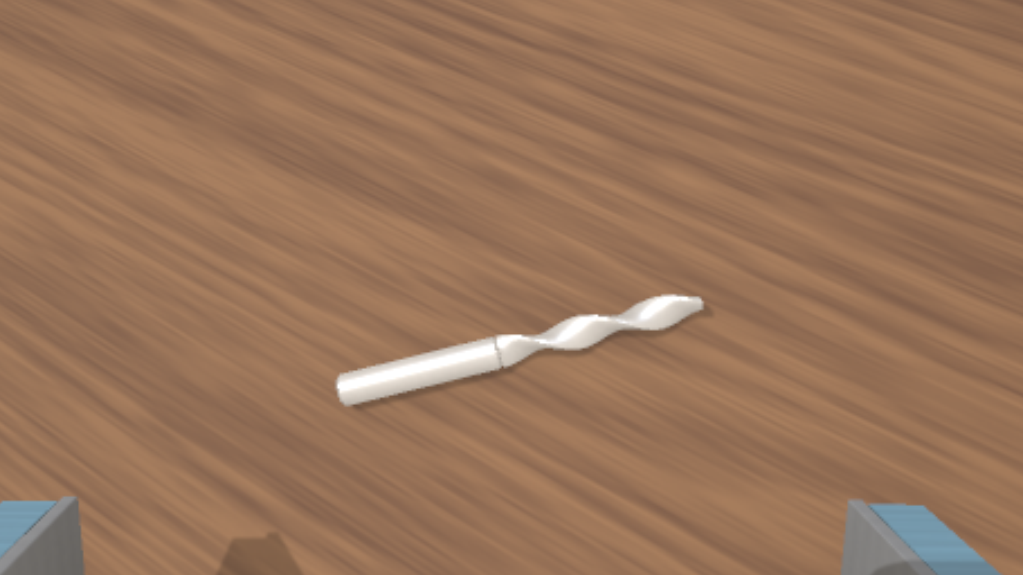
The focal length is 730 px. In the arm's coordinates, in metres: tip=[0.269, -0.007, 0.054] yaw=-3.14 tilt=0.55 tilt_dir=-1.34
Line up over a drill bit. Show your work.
Drill bit: at (507, 349)
Spot straight below the gripper: (481, 553)
Error right in the picture ≈ 0.004 m
Error up in the picture ≈ 0.027 m
Picture right, in the arm's axes = (cos(yaw), sin(yaw)) = (cos(-3.14), sin(-3.14)) = (-1.000, -0.002)
Picture up, in the arm's axes = (-sin(yaw), cos(yaw)) = (0.002, -1.000)
Move = error right × picture right + error up × picture up = 0.004 × (-1.000, -0.002) + 0.027 × (0.002, -1.000) = (-0.004, -0.027) m
Target = tip + move = (0.269, -0.007) + (-0.004, -0.027) = (0.265, -0.034) m
Distance to move = √((-0.004)² + (-0.027)²) = 0.027 m
Lined up before moving (within 0.02 m)? 0.027 ≥ 0.02, so no
